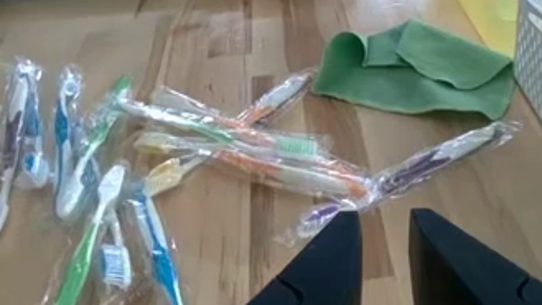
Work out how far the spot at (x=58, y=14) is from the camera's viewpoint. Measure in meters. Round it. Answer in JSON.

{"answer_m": 0.63}

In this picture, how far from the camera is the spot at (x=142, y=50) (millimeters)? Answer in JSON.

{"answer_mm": 549}

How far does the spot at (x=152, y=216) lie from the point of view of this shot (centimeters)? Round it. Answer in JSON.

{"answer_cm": 37}

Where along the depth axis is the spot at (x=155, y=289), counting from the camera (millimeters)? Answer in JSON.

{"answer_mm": 332}

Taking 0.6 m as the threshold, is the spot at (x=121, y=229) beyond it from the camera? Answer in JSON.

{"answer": false}

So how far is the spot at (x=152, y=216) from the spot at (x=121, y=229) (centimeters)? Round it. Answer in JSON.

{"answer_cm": 2}

